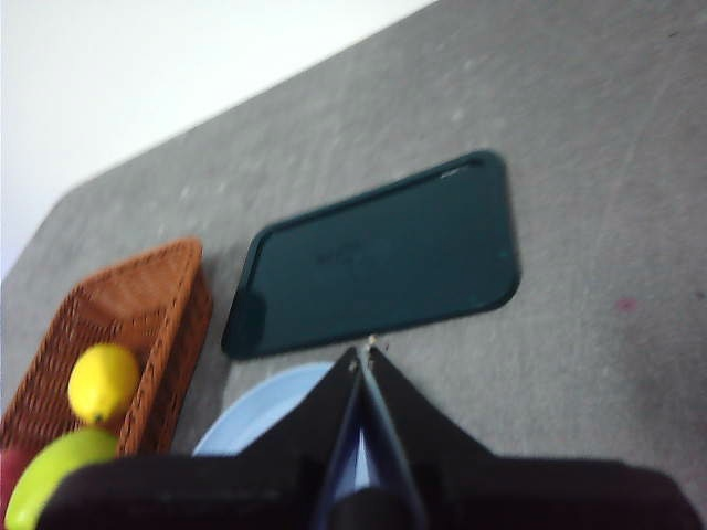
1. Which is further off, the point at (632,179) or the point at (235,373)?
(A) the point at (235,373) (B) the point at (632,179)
(A)
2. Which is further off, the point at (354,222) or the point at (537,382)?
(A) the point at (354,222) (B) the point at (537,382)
(A)
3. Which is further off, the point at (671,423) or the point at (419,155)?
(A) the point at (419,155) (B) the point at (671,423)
(A)
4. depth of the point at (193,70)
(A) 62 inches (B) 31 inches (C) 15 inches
(B)
